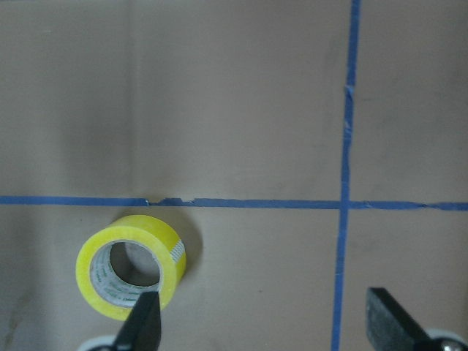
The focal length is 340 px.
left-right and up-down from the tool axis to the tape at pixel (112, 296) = 0.16 metres to the left; 0.10 metres down
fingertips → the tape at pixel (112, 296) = 0.29 metres
